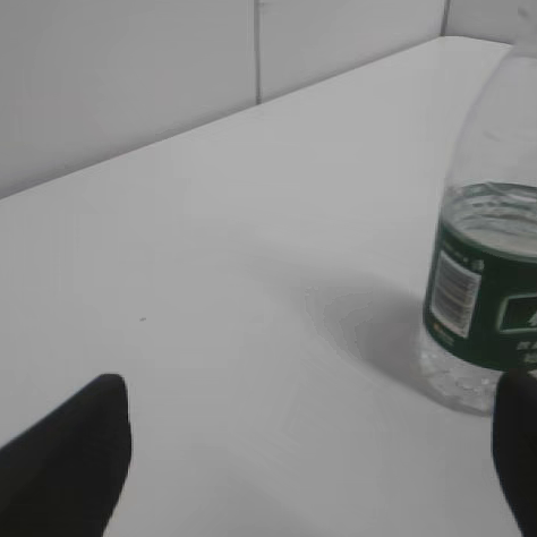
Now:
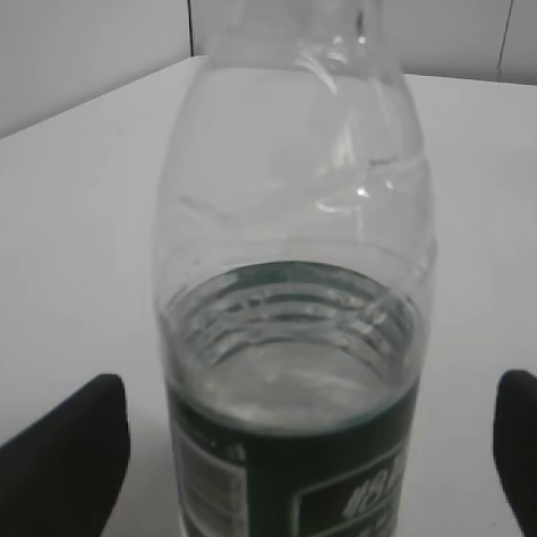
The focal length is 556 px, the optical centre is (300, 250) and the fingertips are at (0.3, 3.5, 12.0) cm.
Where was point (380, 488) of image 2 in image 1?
out of view
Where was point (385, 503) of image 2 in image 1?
out of view
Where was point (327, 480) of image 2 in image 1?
[527, 294]
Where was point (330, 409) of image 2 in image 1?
out of view
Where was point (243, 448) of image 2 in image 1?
[483, 262]
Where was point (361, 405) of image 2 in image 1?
out of view
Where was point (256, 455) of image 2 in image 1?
[490, 268]
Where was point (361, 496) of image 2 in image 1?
out of view
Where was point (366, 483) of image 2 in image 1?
out of view
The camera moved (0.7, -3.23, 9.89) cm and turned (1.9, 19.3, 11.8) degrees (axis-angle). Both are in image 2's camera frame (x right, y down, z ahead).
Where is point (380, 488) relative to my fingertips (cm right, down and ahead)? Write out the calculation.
In image 1: out of view, so can't triangulate
Depth ≈ 11.9 cm
Right of the camera = (x − centre x) × depth / focal length = (380 − 300) × 11.9 / 556 = 1.7 cm
Down from the camera = (y − centre y) × depth / focal length = (488 − 250) × 11.9 / 556 = 5.1 cm
Offset = (right, down, depth) − fingertips = (1.7, 5.1, 11.9) − (0.3, 3.5, 12.0) = (1.4, 1.6, -0.1) cm
Between the fingers? maybe
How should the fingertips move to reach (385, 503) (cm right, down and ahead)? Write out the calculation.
In image 1: out of view, so can't triangulate
Depth ≈ 12.5 cm
Right of the camera = (x − centre x) × depth / focal length = (385 − 300) × 12.5 / 556 = 1.9 cm
Down from the camera = (y − centre y) × depth / focal length = (503 − 250) × 12.5 / 556 = 5.7 cm
Offset = (right, down, depth) − fingertips = (1.9, 5.7, 12.5) − (0.3, 3.5, 12.0) = (1.6, 2.2, 0.5) cm
Between the fingers? no
